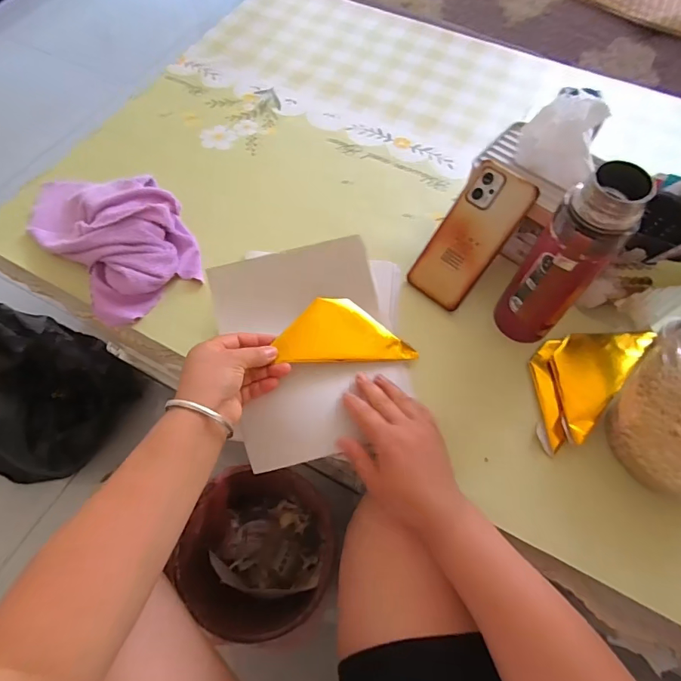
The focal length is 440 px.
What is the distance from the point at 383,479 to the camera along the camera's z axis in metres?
0.401

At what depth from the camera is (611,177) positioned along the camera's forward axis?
380mm

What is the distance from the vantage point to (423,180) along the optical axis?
0.641 meters

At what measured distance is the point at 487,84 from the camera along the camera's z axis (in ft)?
2.376

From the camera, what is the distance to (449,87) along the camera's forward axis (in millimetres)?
725

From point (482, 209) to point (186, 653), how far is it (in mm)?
559

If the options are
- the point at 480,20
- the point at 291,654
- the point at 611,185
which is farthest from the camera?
the point at 480,20

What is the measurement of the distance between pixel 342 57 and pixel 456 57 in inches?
7.74

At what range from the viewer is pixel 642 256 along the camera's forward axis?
486 millimetres

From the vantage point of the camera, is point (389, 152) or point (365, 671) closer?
point (365, 671)

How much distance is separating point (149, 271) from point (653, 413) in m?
0.565

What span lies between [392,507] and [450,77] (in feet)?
2.290

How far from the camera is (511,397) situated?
1.582 ft

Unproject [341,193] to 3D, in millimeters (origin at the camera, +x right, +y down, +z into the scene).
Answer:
(2, -210, 628)

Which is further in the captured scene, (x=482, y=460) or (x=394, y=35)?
(x=394, y=35)

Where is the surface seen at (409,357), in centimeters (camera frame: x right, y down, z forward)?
(7.9, 1.9, 50.3)

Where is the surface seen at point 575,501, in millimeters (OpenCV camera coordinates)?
(242, 166, 450)

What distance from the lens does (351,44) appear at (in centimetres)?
77.8

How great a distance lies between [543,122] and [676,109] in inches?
14.65

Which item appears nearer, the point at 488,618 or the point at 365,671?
the point at 488,618

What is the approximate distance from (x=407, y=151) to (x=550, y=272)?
356 mm

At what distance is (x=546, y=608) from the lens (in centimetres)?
33.4

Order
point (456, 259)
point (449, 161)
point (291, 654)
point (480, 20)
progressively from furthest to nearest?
point (480, 20) > point (291, 654) > point (449, 161) > point (456, 259)
